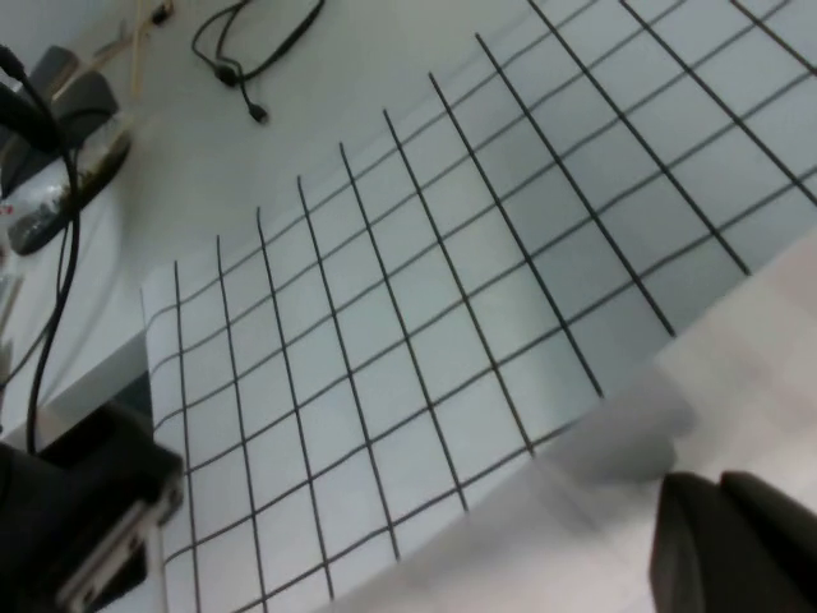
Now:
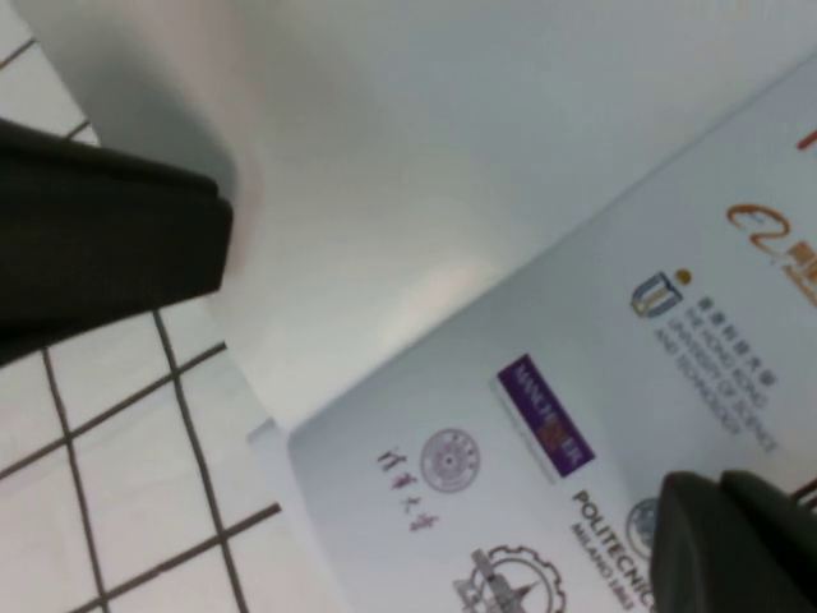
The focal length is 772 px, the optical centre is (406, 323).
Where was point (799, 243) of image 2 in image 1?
out of view
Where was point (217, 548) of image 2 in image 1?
out of view
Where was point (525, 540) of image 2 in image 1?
out of view
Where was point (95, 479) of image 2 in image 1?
out of view
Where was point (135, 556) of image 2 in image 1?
out of view
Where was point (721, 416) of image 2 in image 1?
out of view
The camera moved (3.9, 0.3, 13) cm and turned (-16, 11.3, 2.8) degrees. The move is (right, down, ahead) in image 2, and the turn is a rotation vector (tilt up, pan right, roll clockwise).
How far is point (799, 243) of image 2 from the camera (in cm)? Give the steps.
Same point in image 1: out of view, so can't triangulate
Depth ≈ 14.7 cm
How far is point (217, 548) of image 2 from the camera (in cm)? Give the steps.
Same point in image 1: out of view, so can't triangulate
Depth ≈ 20.5 cm
